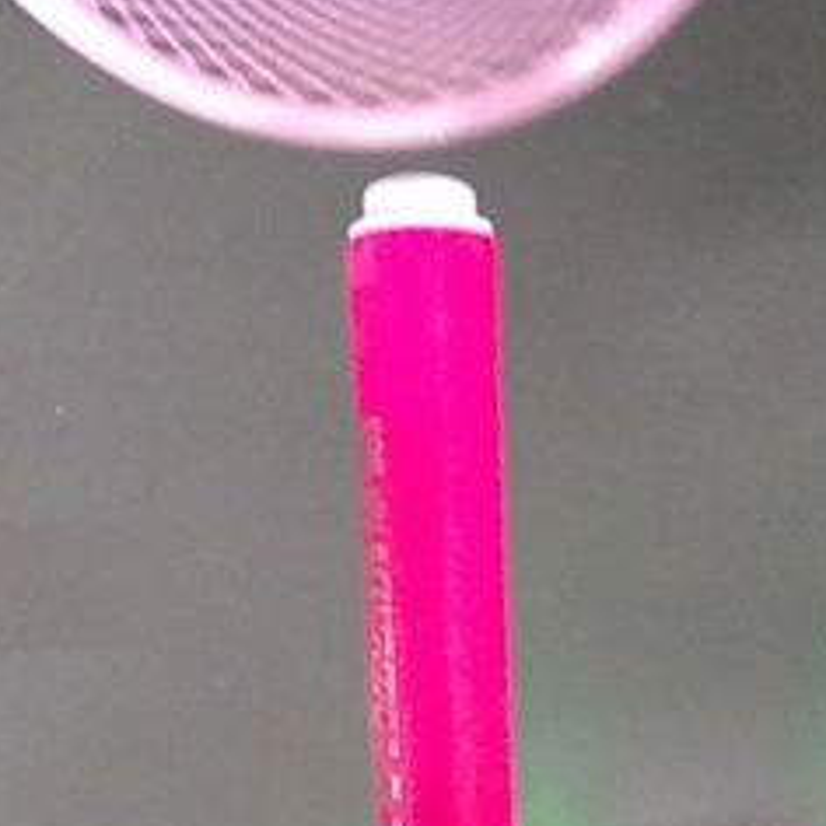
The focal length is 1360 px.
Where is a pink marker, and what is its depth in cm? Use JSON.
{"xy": [418, 250], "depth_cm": 12.6}
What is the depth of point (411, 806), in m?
0.143
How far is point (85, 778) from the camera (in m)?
0.492
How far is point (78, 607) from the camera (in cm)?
40.4
